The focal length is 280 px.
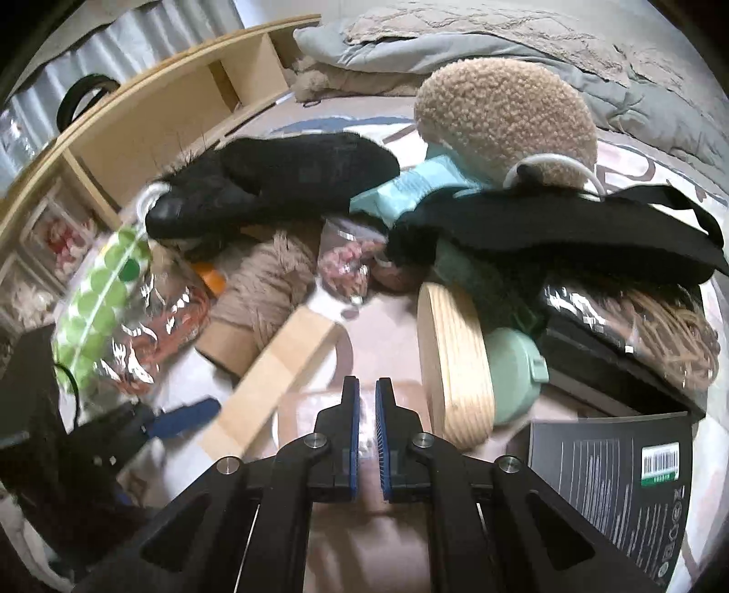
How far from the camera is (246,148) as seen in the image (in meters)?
0.22

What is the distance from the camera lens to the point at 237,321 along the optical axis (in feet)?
0.48

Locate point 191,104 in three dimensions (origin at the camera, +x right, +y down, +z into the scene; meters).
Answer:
(-0.611, -0.730, 0.628)

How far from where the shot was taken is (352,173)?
20.5cm

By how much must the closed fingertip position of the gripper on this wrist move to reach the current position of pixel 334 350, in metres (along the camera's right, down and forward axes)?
(-0.020, -0.016, 0.028)

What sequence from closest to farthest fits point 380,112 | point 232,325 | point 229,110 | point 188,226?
point 232,325 < point 188,226 < point 380,112 < point 229,110

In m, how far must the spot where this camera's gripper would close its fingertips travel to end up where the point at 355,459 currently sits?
0.06

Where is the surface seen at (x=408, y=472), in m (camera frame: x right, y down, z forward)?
(0.012, 0.044, 0.069)

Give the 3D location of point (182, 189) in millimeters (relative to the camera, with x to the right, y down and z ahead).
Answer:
(-168, -113, 198)

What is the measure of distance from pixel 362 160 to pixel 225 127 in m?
0.76

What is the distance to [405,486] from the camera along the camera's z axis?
64mm

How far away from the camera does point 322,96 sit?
608mm

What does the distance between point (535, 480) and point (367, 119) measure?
532 mm

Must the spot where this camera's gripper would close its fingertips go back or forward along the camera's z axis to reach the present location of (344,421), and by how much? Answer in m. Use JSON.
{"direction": "back", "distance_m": 0.043}

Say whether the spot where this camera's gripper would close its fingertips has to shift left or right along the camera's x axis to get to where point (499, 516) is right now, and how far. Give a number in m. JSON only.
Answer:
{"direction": "right", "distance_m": 0.033}

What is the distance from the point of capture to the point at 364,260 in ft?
0.58

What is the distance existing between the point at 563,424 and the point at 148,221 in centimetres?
29.6

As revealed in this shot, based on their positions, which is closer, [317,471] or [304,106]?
[317,471]

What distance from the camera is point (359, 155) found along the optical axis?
214 millimetres

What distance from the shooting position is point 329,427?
3.32 inches

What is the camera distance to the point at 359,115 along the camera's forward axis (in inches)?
17.93

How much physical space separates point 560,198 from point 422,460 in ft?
0.44

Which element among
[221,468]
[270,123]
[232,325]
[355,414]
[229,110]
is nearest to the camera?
[221,468]

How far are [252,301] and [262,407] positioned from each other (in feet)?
0.20

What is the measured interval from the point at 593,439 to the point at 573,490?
22mm

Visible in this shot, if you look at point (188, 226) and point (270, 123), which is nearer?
point (188, 226)

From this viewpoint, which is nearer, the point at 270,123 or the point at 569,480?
the point at 569,480
